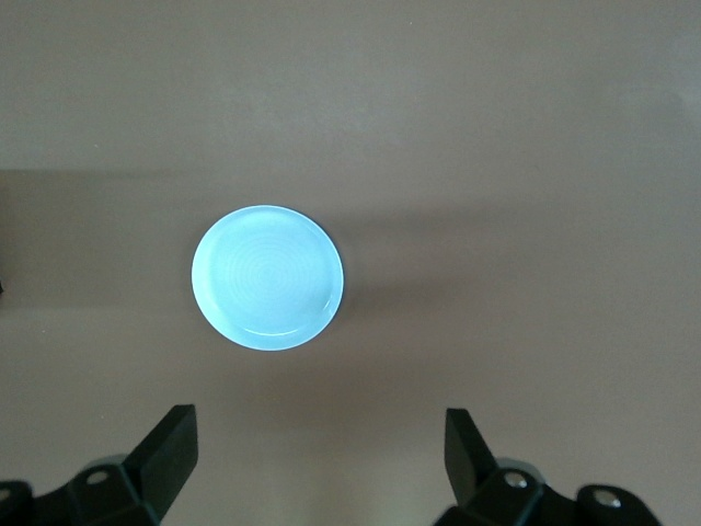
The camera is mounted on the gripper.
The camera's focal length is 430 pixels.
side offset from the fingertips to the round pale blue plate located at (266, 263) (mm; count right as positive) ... -94
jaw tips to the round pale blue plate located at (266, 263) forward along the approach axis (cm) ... 37
